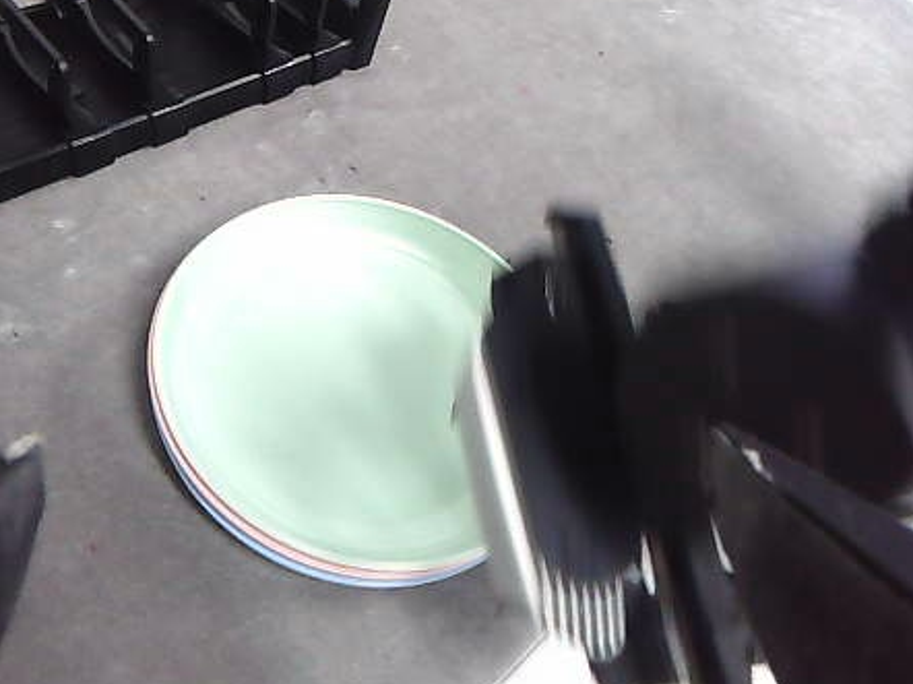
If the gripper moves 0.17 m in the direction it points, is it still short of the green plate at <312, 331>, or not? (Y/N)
Y
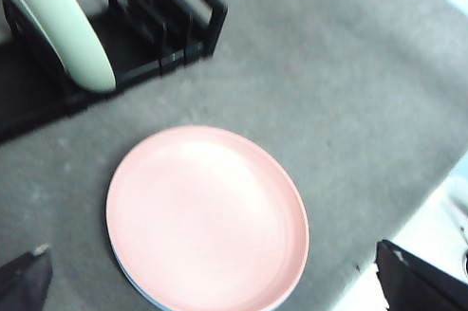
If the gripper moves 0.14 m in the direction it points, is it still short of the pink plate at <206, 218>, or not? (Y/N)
Y
